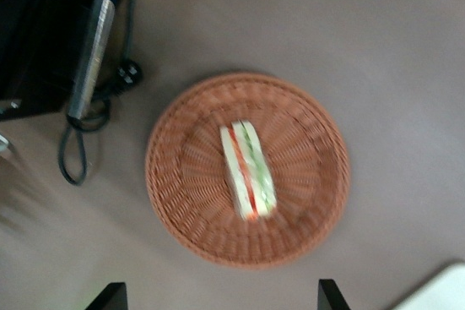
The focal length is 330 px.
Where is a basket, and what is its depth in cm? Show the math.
Position in the image: (303, 146)
Edges: (146, 171), (349, 171)
Apparent size = 349 - 146 = 203 px
Physical size ≈ 29.2 cm
Distance from the camera = focal length * physical size / apparent size = 330 * 29.2 / 203 = 47.5 cm
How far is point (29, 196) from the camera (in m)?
0.563
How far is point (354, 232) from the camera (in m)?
0.547
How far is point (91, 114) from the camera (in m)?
0.513
